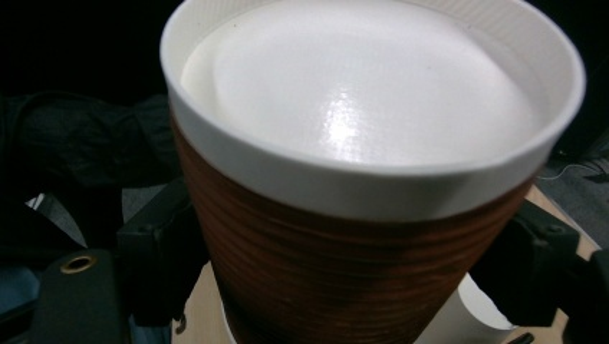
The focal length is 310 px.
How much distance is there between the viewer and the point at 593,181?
145.1 centimetres

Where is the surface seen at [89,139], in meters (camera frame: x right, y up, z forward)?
(-0.264, 0.040, 0.383)

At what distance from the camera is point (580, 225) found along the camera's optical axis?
1285mm

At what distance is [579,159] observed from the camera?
4.739 ft

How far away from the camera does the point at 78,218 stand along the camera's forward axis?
50.1 centimetres

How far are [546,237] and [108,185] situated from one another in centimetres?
46.6

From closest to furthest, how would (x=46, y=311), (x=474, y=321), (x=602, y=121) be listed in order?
(x=46, y=311)
(x=474, y=321)
(x=602, y=121)

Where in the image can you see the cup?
(358,215)

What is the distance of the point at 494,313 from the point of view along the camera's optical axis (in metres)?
0.257

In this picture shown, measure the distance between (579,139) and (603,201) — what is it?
11.86 inches

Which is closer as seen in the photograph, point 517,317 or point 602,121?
point 517,317

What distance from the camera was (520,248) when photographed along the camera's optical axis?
0.223ft

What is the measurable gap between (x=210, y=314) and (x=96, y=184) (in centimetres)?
22.4

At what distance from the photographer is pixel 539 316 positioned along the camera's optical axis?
6.9 centimetres

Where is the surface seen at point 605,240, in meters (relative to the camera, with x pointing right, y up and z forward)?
(1.209, -0.275, 1.245)

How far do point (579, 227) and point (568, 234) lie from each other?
1.645m

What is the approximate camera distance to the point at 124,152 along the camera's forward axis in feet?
1.296

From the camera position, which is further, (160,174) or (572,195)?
(572,195)
